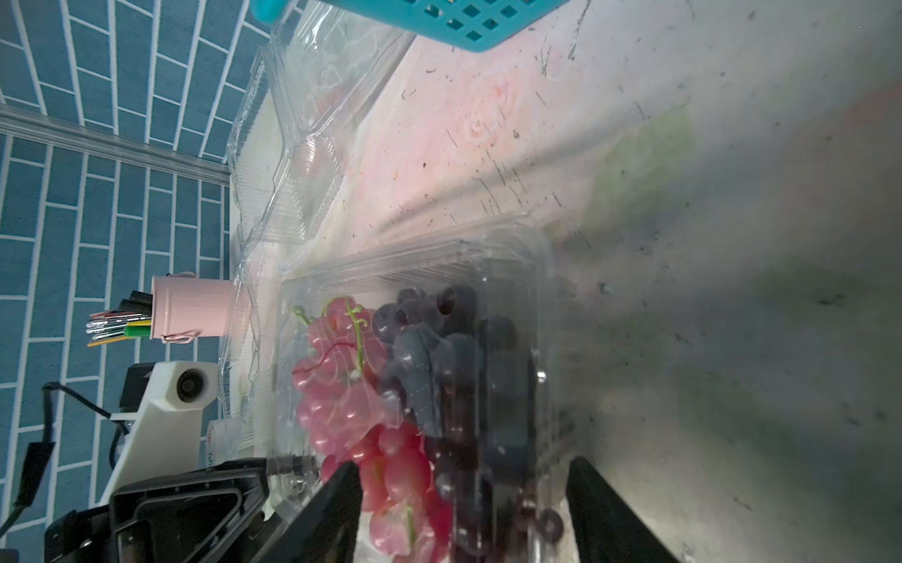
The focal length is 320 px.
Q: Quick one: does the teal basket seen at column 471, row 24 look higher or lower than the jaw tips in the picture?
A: In the picture, the teal basket seen at column 471, row 24 appears higher than the jaw tips.
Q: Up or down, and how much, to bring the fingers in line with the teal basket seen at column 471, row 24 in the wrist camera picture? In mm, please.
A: Viewed through the wrist-mounted camera, the teal basket is displaced vertically from the gripper's boresight by 126 mm up.
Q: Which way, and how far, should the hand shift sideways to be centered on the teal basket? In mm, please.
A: The left-right offset of the teal basket with respect to the end effector is 7 mm to the right.
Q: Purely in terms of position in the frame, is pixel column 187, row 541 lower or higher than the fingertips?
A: In the frame, pixel column 187, row 541 appears lower than the fingertips.
